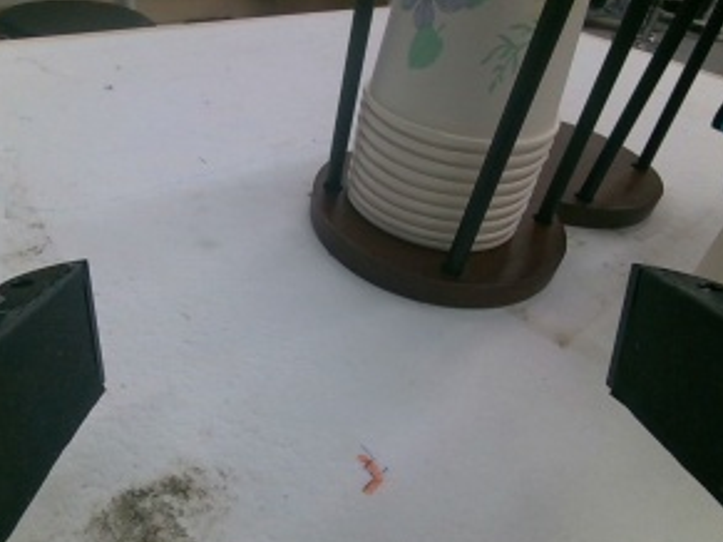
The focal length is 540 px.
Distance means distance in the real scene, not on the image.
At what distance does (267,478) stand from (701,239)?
0.806 ft

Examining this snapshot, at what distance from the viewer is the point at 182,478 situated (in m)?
0.127

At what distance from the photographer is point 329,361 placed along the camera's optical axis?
0.167 m

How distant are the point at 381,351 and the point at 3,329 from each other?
12.4 centimetres

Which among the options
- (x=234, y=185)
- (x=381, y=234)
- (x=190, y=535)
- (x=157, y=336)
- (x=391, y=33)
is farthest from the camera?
(x=234, y=185)

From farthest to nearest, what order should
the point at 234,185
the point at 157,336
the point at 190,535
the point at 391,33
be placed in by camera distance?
the point at 234,185
the point at 391,33
the point at 157,336
the point at 190,535

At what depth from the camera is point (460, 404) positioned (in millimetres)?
165

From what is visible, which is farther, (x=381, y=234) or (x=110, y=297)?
(x=381, y=234)

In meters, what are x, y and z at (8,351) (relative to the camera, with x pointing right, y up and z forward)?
(-0.044, -0.010, 0.063)

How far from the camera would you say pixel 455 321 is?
19.4 cm

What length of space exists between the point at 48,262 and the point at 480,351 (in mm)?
152

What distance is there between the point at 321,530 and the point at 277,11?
9.522ft

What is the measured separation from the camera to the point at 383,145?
0.638ft

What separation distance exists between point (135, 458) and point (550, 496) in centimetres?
10.7

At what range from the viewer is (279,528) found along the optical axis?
124mm

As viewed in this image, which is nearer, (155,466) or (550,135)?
(155,466)

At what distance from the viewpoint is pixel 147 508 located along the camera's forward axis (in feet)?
0.393

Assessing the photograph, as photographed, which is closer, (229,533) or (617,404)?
(229,533)

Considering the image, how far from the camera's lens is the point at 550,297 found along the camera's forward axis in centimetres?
21.6

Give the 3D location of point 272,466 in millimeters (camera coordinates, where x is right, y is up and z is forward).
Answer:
(-23, -50, 135)

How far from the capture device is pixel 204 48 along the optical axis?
1.246ft

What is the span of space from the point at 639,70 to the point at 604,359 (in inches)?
16.83

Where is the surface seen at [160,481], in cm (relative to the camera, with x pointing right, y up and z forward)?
(-4.9, -5.1, 12.6)
